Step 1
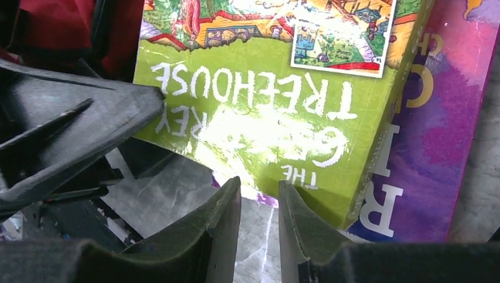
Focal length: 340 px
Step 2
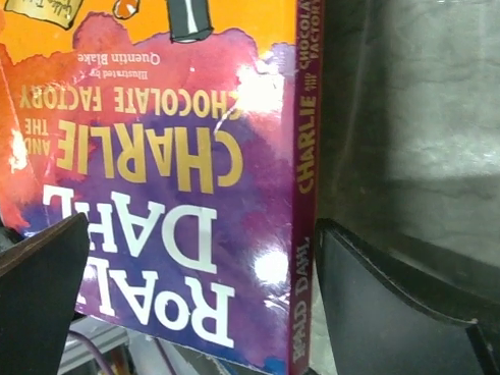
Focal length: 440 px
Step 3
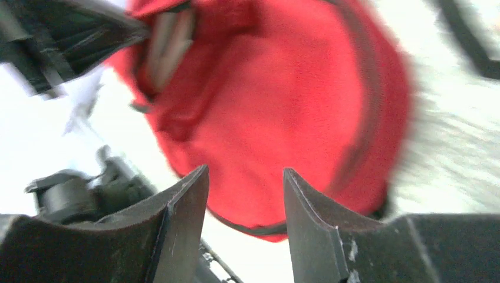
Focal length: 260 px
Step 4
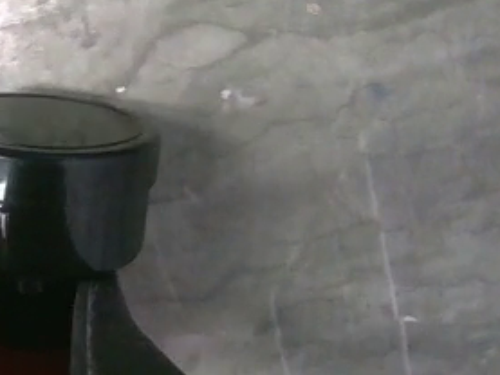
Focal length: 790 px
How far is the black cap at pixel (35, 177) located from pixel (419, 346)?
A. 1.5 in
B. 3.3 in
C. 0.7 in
B.
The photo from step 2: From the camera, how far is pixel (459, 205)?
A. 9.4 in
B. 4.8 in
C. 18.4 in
B.
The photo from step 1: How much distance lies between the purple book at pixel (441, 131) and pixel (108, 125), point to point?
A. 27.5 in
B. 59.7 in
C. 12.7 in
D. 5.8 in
D.
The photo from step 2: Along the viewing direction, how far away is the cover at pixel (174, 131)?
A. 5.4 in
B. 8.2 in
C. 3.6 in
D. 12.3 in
A.
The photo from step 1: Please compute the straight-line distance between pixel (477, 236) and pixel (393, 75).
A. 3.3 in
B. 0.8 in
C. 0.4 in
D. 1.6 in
A.
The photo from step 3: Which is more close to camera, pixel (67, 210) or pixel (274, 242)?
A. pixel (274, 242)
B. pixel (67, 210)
A.
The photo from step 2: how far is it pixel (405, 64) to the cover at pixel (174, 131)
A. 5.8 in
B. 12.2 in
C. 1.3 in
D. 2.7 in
D.
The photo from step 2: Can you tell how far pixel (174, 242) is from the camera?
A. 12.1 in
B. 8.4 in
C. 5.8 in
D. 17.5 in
C.
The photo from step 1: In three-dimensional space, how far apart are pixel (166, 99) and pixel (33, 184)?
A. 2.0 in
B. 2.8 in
B.
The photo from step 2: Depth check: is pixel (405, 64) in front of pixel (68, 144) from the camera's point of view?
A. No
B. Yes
B.
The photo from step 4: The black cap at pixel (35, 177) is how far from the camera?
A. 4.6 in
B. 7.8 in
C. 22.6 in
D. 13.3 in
A.
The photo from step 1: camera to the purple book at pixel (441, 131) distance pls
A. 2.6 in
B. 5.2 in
B.
